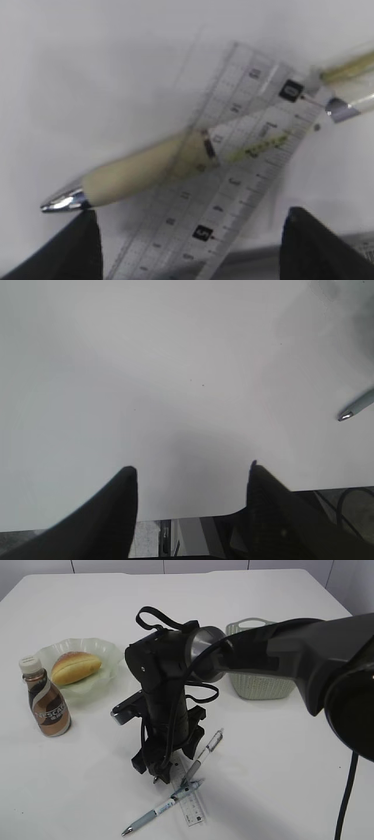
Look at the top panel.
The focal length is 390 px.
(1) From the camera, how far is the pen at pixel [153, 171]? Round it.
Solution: Looks like 11 cm.
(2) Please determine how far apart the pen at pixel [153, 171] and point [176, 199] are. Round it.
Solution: Looks like 1 cm.
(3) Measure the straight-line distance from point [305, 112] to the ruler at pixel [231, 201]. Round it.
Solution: Best guess: 3 cm.
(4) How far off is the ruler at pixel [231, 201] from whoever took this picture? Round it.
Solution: 11 cm or so.
